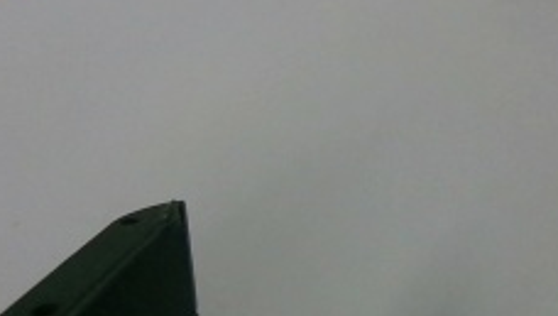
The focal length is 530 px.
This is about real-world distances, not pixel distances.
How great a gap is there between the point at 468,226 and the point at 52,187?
0.564ft

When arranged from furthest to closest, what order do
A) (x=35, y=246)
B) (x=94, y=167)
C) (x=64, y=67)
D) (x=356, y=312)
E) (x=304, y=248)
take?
(x=64, y=67), (x=94, y=167), (x=35, y=246), (x=304, y=248), (x=356, y=312)

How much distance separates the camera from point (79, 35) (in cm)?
31.4

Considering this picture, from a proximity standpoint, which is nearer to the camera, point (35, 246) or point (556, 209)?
point (556, 209)

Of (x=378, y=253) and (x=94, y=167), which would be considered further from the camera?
(x=94, y=167)

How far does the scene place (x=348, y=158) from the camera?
0.225 meters

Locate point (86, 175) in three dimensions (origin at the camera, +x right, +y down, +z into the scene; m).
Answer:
(-0.080, 0.008, 0.242)

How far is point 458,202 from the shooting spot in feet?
0.660

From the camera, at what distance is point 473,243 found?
0.187 meters

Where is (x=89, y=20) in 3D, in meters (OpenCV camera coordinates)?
(-0.103, -0.075, 0.321)

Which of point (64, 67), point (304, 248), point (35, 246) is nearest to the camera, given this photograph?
point (304, 248)

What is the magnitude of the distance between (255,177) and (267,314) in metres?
0.063

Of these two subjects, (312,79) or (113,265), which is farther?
(312,79)

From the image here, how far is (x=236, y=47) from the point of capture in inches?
11.32

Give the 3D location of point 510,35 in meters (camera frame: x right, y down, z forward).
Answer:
(0.119, -0.063, 0.261)

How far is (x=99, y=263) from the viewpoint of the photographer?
7.7cm

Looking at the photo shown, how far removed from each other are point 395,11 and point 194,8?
4.45 inches

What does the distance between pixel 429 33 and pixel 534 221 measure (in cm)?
12.3

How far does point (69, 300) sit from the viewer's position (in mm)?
69

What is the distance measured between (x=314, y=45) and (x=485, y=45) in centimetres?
8.8

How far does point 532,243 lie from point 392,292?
2.19 inches

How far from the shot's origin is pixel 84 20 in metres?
0.322

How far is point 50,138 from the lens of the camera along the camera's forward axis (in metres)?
0.261
